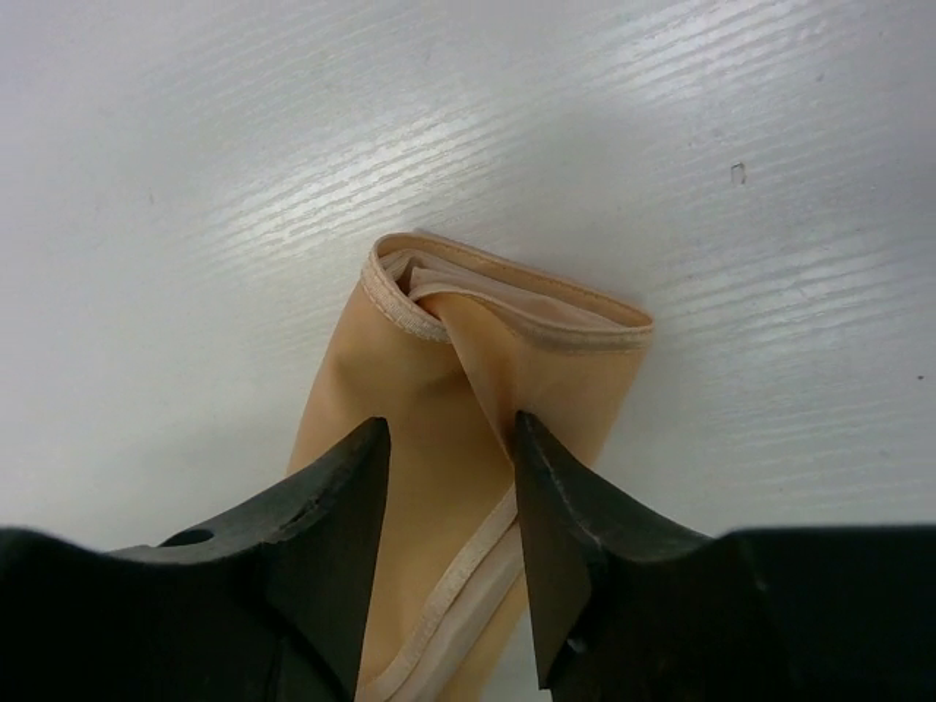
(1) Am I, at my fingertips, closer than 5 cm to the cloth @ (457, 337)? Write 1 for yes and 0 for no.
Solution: 1
